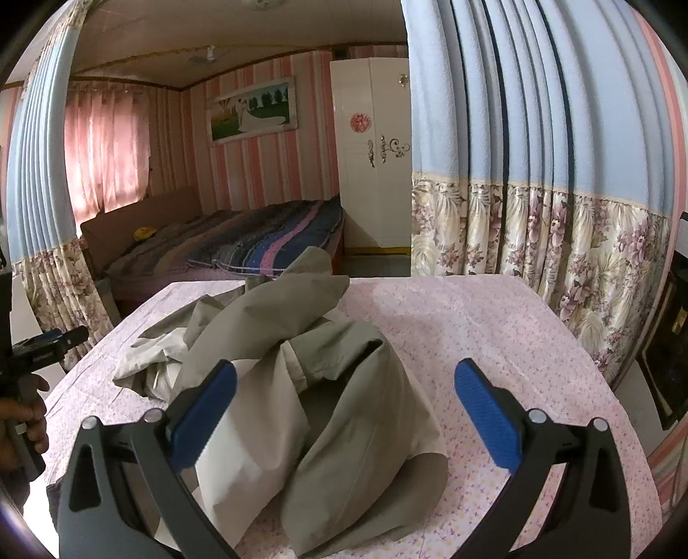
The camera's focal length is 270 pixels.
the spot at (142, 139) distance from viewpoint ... 82.9 in
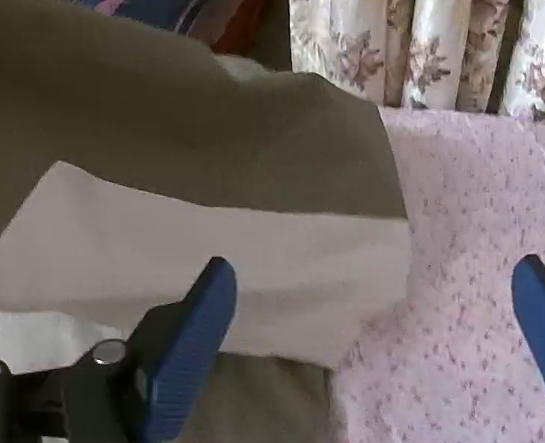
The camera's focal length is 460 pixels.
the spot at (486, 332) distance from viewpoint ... 10.5 in
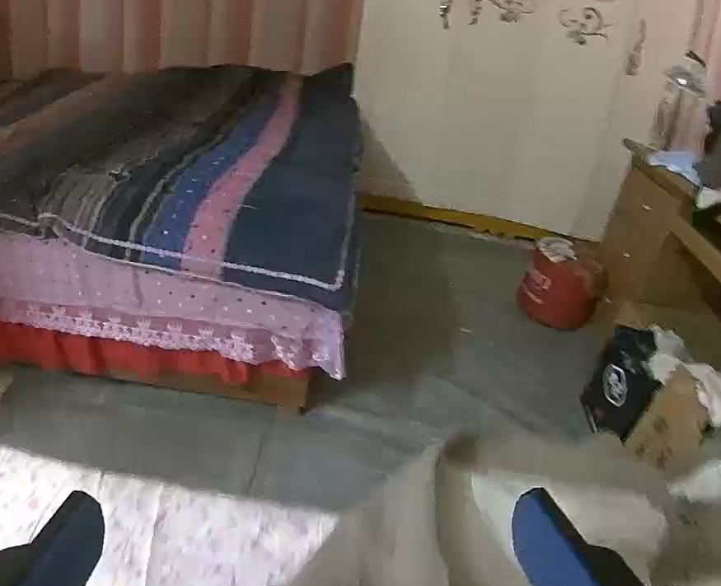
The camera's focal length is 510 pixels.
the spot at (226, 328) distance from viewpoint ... 42.5 in
